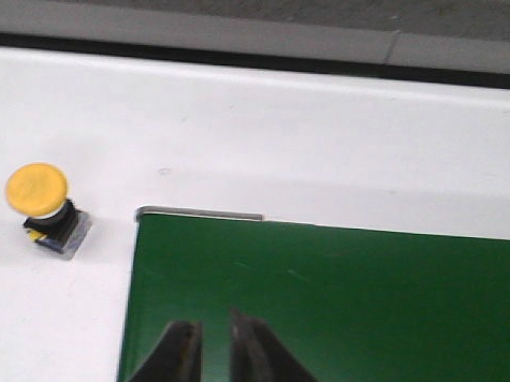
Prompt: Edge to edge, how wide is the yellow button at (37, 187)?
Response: Approx. 3.8 cm.

